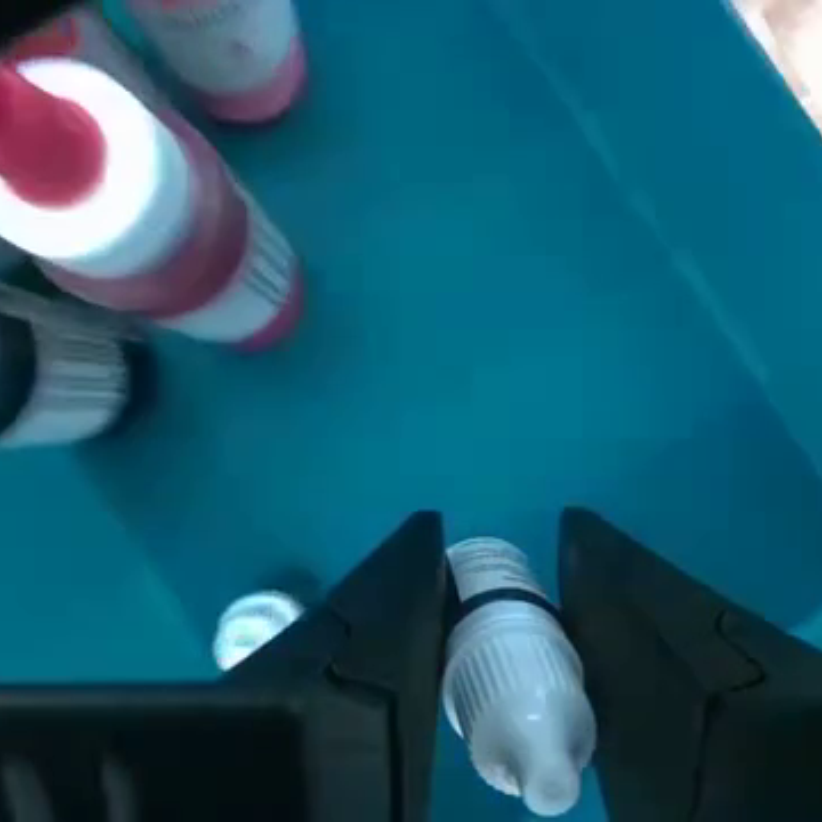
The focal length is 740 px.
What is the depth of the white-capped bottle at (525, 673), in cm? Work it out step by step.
Actual size ~ 1.6 cm
Endpoints: (443, 693), (579, 661)
Apparent size = sqrt((579 - 443)**2 + (693 - 661)**2) = 140 px
Distance from the camera = focal length * actual size / apparent size = 740 * 1.6 / 140 = 8.5 cm
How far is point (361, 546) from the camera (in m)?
0.203
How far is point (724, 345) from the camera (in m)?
0.203
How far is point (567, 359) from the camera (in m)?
0.203
